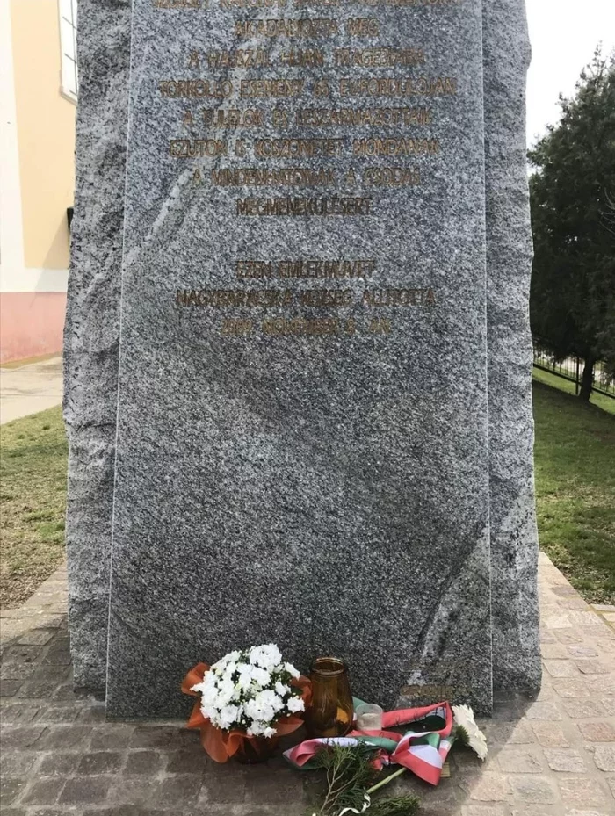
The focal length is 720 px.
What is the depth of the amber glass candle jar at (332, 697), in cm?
255.7
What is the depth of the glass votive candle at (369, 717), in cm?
266.6
